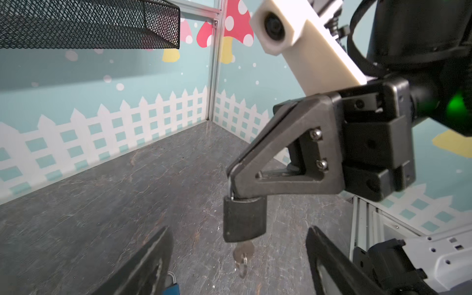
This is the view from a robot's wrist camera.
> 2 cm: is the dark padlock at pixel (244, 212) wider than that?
Yes.
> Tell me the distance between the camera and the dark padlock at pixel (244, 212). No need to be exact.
Around 11 cm.
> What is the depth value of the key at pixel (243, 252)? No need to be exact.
Around 11 cm.
